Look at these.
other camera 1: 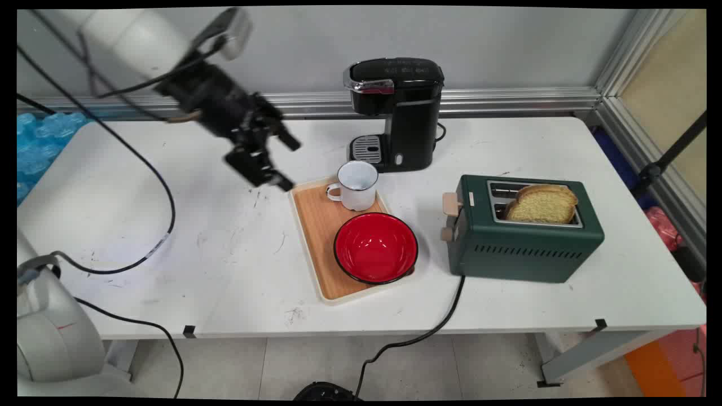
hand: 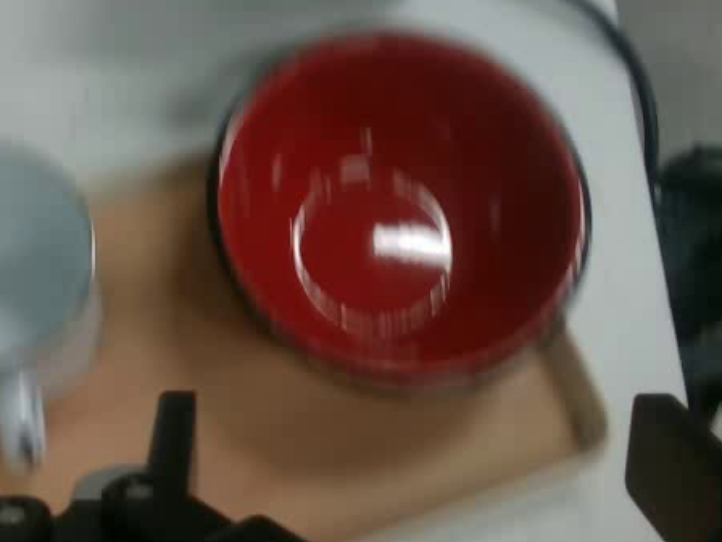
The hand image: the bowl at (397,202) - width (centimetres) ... 15.0
